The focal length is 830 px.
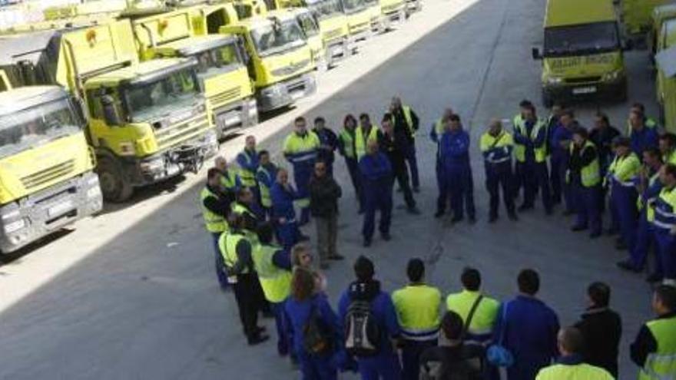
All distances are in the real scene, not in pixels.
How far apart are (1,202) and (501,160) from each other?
27.9 feet

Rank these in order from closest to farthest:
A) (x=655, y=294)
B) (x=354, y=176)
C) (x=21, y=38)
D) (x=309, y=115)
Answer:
(x=655, y=294)
(x=354, y=176)
(x=21, y=38)
(x=309, y=115)

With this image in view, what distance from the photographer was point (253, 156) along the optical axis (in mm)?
13250

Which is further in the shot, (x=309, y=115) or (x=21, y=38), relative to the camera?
(x=309, y=115)

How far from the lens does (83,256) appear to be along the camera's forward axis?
14711 mm

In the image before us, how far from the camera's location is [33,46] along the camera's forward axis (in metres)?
17.1

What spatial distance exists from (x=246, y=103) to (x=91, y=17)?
6627 mm

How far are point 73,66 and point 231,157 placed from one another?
4237 millimetres

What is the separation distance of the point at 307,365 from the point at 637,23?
17189 millimetres

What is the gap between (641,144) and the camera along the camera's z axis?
11523mm

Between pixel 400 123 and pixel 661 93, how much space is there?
18.4 ft

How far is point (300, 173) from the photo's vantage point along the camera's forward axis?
13.7m

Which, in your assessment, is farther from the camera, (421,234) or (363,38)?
(363,38)

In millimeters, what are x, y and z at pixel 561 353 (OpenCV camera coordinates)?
(1515, 1111, 5621)

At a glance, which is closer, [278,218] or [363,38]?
[278,218]

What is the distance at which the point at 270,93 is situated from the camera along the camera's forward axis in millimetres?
22250

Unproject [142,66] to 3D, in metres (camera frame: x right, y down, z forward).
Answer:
(-4.27, -2.70, 18.09)

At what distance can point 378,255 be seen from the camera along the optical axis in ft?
40.8

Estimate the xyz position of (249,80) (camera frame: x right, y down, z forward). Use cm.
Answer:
(-229, -284, 2139)

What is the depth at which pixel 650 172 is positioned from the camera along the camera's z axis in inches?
396

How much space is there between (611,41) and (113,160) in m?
11.3

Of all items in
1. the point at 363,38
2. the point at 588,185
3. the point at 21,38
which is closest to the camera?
the point at 588,185

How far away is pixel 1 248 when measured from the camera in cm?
1450
